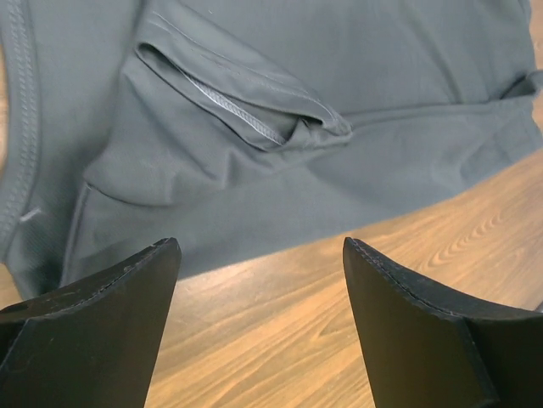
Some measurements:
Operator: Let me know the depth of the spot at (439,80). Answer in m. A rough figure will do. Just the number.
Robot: 0.34
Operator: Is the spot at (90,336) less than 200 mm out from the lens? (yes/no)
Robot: Yes
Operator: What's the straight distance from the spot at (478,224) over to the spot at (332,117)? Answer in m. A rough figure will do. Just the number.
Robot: 0.28
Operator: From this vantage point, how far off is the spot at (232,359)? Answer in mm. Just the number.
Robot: 223
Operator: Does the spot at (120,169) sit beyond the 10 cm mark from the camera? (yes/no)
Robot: Yes
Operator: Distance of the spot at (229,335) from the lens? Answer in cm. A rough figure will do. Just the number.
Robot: 22
